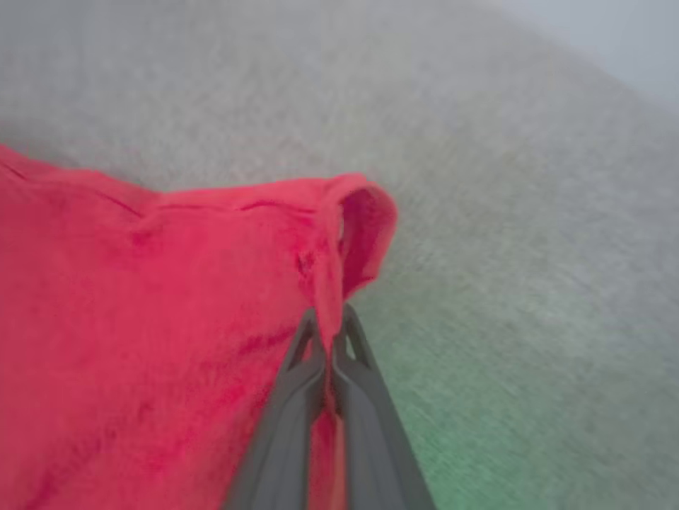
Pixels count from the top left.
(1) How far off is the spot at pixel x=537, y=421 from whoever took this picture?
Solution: 5.3 inches
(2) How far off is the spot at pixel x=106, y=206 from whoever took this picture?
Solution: 6.1 inches
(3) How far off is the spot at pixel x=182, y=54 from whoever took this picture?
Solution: 7.3 inches
